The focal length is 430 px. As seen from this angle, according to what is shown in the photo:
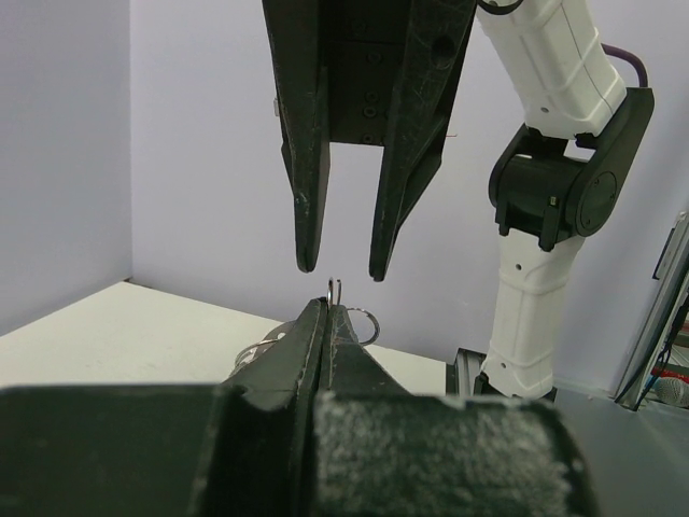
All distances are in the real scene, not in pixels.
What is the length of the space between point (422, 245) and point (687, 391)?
538 millimetres

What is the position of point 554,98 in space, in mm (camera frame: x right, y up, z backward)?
(168, 130, -330)

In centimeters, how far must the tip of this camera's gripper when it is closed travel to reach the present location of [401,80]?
8.3

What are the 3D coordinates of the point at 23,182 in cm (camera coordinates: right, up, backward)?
(-50.7, 12.8, -66.4)

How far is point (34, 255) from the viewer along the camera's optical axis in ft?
2.340

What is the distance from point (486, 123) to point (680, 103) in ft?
0.918

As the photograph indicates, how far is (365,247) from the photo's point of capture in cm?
82.0

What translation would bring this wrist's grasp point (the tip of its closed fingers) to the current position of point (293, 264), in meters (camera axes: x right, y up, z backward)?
(-0.095, 0.015, -0.716)

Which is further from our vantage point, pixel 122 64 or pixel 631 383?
pixel 122 64

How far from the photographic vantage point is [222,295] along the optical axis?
926 millimetres

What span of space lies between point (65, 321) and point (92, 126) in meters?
0.355

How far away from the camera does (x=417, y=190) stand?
0.582 ft

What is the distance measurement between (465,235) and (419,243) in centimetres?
8.5

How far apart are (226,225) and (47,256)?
319 mm

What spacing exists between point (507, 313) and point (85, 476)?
457 millimetres

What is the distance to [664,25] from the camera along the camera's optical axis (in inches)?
23.99

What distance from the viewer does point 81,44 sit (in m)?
0.708

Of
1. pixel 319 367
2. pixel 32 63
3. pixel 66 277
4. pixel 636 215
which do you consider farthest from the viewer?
pixel 66 277

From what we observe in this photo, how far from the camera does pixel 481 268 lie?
0.781 m

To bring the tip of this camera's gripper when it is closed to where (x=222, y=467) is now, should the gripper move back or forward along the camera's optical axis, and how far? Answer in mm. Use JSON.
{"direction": "back", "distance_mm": 111}

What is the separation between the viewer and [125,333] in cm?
72.7

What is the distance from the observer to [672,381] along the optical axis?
75.3 cm

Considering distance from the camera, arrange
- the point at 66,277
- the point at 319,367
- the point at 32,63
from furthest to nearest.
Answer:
the point at 66,277, the point at 32,63, the point at 319,367

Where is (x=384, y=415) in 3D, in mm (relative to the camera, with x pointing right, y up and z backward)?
(3, -12, -32)

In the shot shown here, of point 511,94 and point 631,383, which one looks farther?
point 631,383

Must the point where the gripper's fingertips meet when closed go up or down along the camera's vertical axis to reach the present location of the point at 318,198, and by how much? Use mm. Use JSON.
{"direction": "up", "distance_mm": 40}
